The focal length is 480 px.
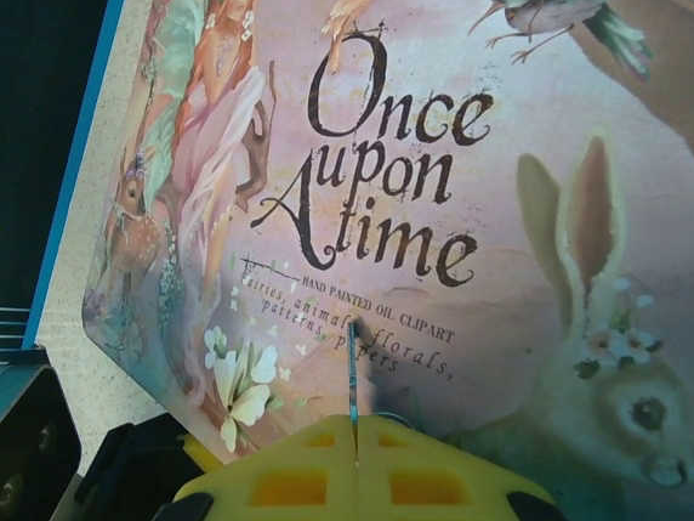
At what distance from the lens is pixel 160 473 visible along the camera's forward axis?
0.581 feet

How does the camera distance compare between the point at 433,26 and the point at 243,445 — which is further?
the point at 243,445

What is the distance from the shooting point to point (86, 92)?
0.542 m

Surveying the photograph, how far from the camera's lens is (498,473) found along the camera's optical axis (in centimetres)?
6.8

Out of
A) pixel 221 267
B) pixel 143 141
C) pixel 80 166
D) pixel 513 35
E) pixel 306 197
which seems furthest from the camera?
pixel 80 166

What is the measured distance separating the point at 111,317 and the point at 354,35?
14.4cm

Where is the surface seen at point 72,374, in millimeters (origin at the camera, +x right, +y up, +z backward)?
(-259, -108, -445)

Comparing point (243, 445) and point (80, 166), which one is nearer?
point (243, 445)

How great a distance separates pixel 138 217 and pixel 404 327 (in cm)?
12.9

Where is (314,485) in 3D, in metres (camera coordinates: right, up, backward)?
(-0.005, -0.034, -0.072)

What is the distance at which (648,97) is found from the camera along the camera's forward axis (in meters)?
0.074

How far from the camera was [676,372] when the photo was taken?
0.068 m

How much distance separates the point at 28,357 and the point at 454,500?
0.414 ft

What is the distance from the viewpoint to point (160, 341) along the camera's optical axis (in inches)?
6.57

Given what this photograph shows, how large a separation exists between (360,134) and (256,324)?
0.057 m

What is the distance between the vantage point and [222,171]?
0.479 ft

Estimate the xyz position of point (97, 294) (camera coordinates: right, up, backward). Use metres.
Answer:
(-0.109, -0.015, -0.207)

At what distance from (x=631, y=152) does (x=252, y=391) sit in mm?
106

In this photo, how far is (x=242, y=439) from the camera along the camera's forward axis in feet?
0.440

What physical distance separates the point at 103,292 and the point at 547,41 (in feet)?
0.625

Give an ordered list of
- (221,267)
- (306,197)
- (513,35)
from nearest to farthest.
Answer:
(513,35), (306,197), (221,267)

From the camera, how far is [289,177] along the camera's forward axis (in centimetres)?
12.4

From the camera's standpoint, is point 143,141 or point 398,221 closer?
point 398,221
